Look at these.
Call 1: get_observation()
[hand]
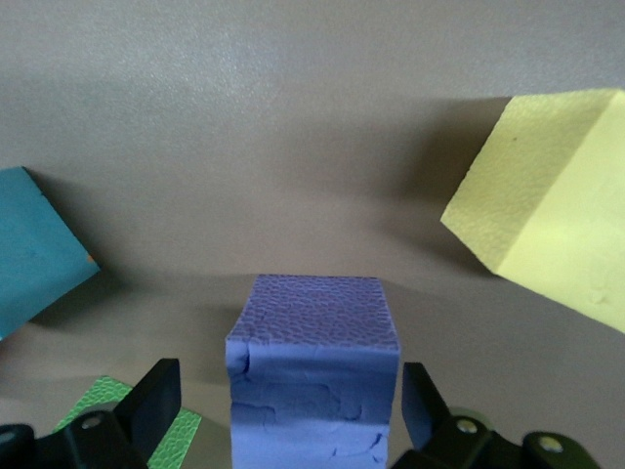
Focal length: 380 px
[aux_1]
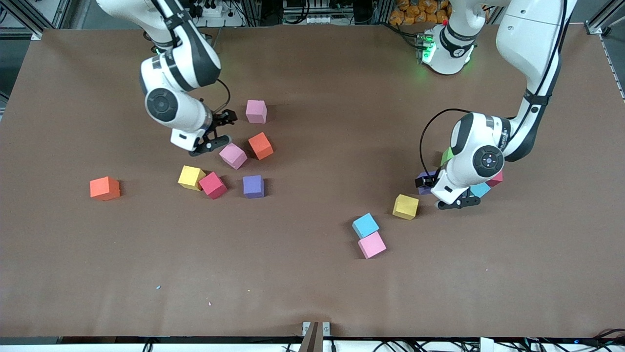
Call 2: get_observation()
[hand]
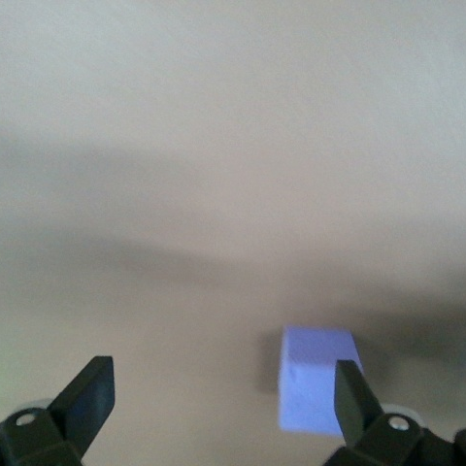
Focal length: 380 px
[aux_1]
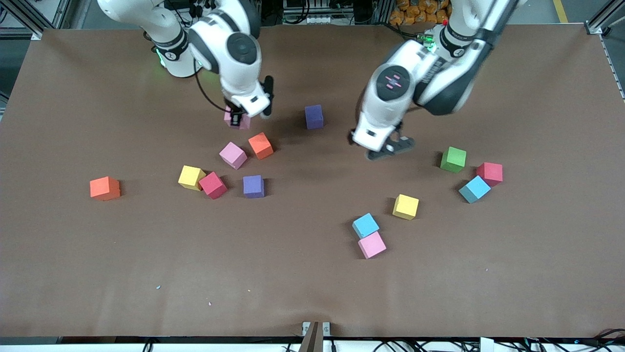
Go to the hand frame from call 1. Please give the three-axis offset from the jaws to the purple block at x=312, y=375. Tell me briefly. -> Estimate: 0.4 in right, 0.7 in up and 1.3 in back.
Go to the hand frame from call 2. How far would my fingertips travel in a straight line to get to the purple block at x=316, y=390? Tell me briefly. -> approx 5.9 in
